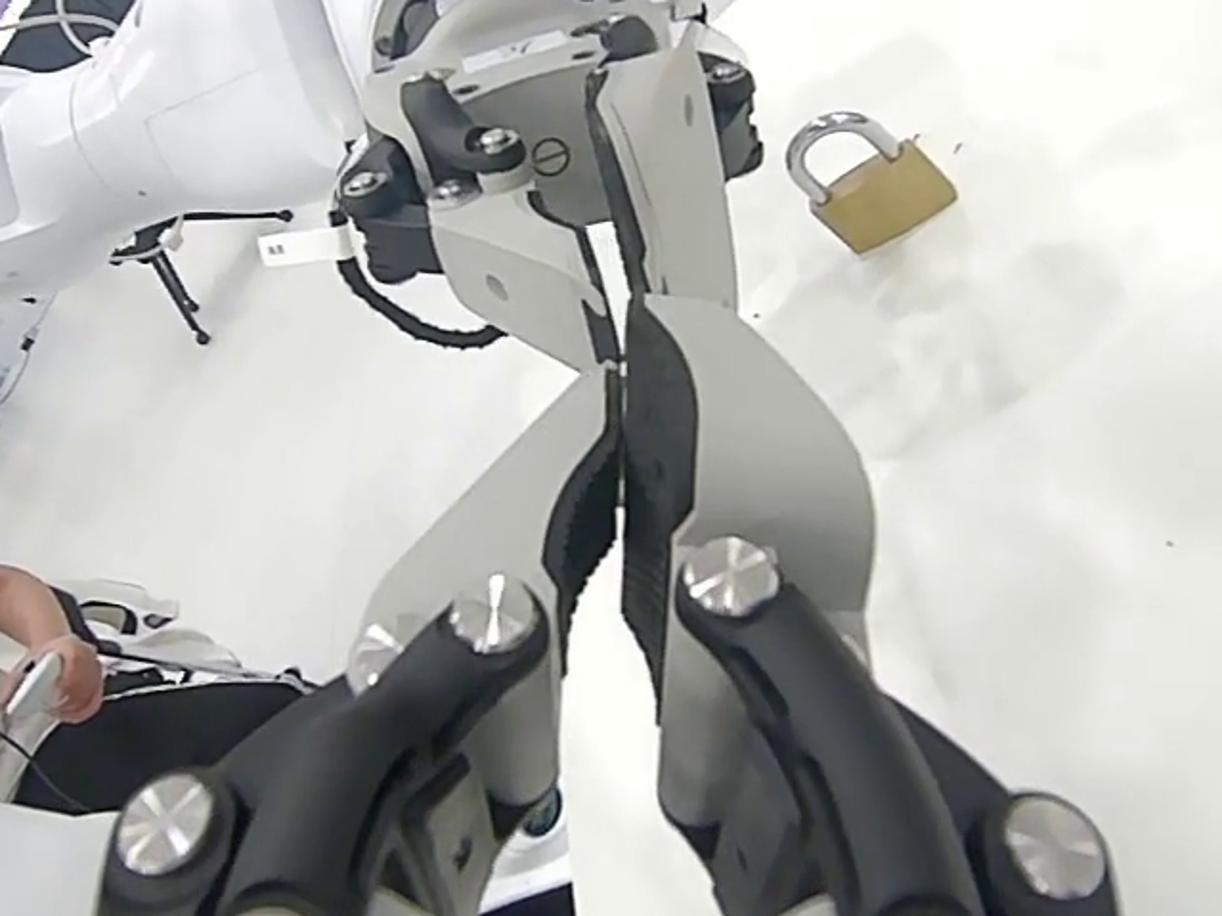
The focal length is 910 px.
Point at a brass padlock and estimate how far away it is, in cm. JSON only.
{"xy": [895, 186], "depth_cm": 34.1}
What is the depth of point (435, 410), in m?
2.34
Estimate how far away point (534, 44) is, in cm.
20.2
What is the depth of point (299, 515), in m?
2.61
